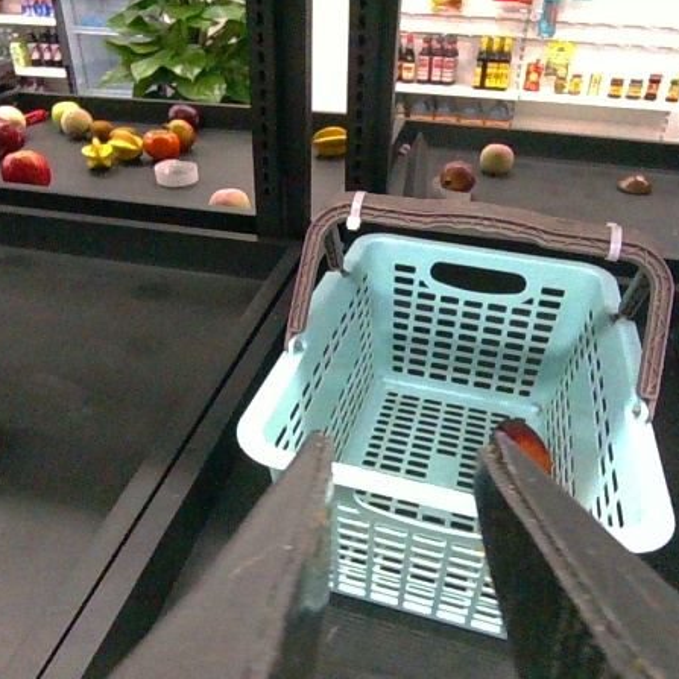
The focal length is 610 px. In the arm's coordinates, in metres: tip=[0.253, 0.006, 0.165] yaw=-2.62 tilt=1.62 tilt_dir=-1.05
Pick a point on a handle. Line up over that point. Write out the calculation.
Handle: pixel (479, 219)
Where the gripper would land: below the image
Error right in the image ≈ 0.094 m
Error up in the image ≈ 0.369 m
Image right, in the arm's axes = (cos(yaw), sin(yaw)) = (cos(-2.62), sin(-2.62)) = (-0.867, -0.498)
Image up, in the arm's axes = (-sin(yaw), cos(yaw)) = (0.498, -0.867)
Move = error right × image right + error up × image up = 0.094 × (-0.867, -0.498) + 0.369 × (0.498, -0.867) = (0.102, -0.367) m
Target = tip + move = (0.253, 0.006) + (0.102, -0.367) = (0.355, -0.361) m
Length of the move = √(0.102² + (-0.367)²) = 0.381 m
Lined up to begin with (within 0.02 m)? 0.381 ≥ 0.02, so no
